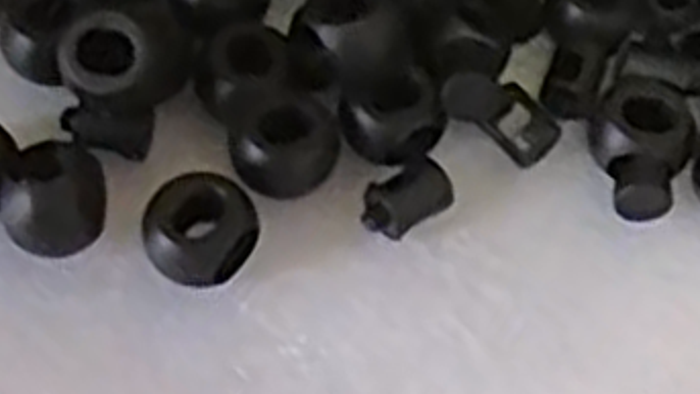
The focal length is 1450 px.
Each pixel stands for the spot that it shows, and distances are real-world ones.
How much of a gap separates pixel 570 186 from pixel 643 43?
2.9 centimetres

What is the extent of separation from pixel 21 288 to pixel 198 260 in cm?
2.9

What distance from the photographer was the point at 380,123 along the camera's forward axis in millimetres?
239

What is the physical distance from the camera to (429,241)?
0.778 ft

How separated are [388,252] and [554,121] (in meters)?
0.037

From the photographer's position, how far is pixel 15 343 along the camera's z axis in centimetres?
22.5

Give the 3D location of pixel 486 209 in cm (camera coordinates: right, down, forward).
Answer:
(2.3, 0.2, 24.2)

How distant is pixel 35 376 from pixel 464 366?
6.6 centimetres

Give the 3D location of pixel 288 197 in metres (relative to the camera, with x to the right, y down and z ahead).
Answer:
(-0.010, 0.000, 0.238)

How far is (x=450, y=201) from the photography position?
23.8 centimetres

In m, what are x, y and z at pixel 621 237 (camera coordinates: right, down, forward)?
(0.045, 0.007, 0.240)

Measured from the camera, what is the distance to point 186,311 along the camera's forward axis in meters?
0.228

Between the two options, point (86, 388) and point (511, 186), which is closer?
point (86, 388)

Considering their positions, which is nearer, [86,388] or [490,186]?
[86,388]

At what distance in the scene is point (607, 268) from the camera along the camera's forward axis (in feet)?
0.781

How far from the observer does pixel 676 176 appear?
0.785ft

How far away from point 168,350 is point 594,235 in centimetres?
7.2

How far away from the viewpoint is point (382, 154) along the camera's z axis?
240 millimetres

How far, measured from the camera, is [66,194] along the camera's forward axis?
0.729ft

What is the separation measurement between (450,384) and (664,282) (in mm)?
40
